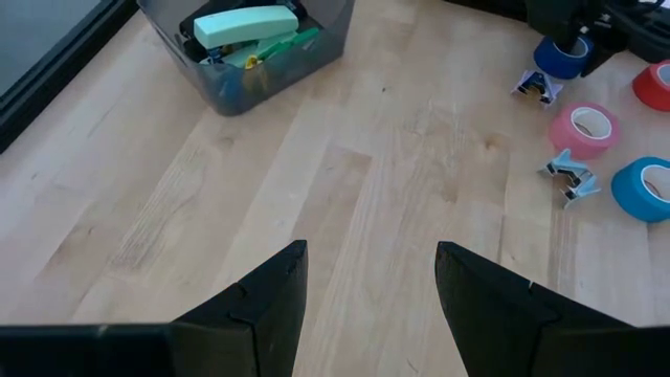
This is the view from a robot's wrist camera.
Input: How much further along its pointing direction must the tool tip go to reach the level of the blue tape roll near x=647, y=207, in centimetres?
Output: ~20 centimetres
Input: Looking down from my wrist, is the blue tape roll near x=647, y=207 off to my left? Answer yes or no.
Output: no
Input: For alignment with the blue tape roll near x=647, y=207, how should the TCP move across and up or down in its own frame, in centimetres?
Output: right by 29 centimetres, down by 7 centimetres
